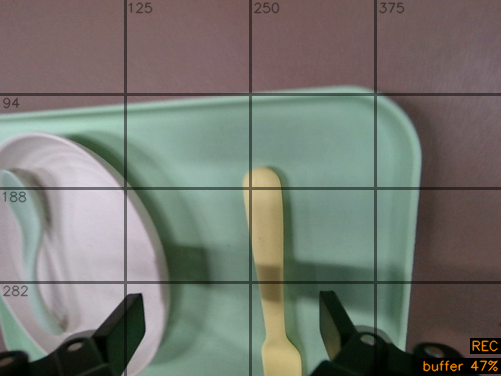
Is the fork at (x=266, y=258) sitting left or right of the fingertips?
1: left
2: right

2

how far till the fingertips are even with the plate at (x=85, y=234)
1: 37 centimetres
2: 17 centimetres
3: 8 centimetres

3

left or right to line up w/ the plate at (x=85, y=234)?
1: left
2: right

1

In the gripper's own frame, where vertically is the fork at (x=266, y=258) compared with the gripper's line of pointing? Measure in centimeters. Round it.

2 centimetres up.

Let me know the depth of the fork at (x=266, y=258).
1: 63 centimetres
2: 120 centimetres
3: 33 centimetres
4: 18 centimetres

4

